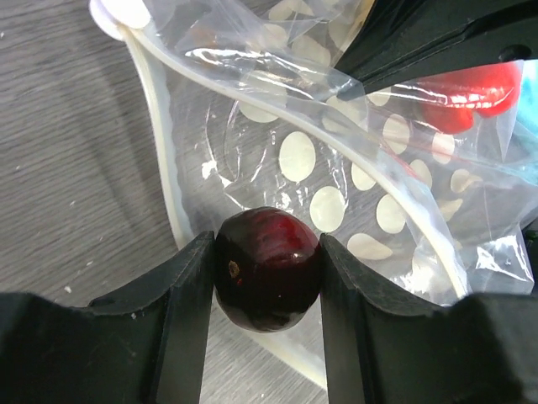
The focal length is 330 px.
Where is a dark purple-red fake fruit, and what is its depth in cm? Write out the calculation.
Location: (267, 290)
Edges: (268, 207), (268, 332)
Size in the image = 332 - 207 = 125 px
True size ~ 5.0 cm
Distance from the camera = focal length * true size / size in the image = 330 * 5.0 / 125 = 13.2 cm
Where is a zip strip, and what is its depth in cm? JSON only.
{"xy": [162, 159], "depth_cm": 15.7}
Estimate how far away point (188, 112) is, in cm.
16.4
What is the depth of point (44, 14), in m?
0.132
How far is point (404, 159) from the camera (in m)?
0.243
